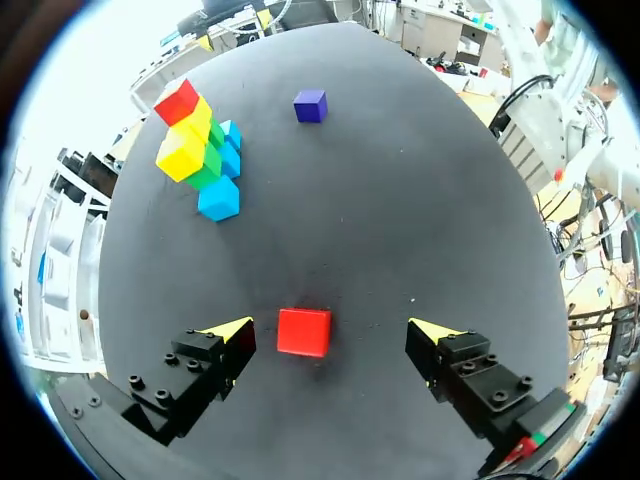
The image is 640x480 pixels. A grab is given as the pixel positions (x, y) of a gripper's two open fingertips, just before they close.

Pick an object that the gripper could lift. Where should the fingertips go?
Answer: [[274, 327], [344, 332]]

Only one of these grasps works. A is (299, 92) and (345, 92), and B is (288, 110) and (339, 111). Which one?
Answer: B

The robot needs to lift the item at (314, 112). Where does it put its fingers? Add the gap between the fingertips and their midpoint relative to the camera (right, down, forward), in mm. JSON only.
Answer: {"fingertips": [[292, 111], [334, 112]], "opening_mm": 54, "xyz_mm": [-21, -162, 219]}

